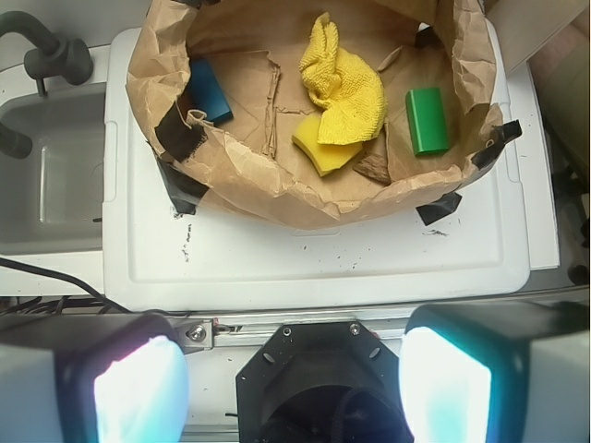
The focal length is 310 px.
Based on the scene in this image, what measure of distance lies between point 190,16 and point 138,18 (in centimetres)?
14.9

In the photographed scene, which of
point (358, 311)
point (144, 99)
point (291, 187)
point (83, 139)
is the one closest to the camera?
point (291, 187)

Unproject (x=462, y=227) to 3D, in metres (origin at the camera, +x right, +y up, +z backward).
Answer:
(0.172, -0.001, -0.283)

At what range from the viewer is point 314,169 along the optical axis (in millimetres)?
291

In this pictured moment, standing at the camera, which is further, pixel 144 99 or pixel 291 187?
pixel 144 99

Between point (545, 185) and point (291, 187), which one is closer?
point (291, 187)

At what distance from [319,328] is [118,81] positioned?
12.47 inches

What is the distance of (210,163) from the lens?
18.3 cm

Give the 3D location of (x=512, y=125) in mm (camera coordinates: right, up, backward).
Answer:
(135, 59, -168)

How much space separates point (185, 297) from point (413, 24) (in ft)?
1.122

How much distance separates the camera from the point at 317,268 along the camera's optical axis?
28.5 cm

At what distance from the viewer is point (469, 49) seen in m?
0.195

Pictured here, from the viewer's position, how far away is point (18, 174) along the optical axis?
355mm

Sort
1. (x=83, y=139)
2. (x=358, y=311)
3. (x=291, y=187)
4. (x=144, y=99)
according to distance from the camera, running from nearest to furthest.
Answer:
1. (x=291, y=187)
2. (x=144, y=99)
3. (x=358, y=311)
4. (x=83, y=139)

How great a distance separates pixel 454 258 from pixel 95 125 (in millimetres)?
426

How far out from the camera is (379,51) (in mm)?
294

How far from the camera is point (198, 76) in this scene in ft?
0.945

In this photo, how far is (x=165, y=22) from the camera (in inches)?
7.79

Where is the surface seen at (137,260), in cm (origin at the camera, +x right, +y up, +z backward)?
(-13.9, -3.3, -29.0)

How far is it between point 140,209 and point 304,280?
172 millimetres

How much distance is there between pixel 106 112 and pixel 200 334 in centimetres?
24.2

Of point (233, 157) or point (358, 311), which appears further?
point (358, 311)

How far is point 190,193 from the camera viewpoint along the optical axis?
0.244 metres
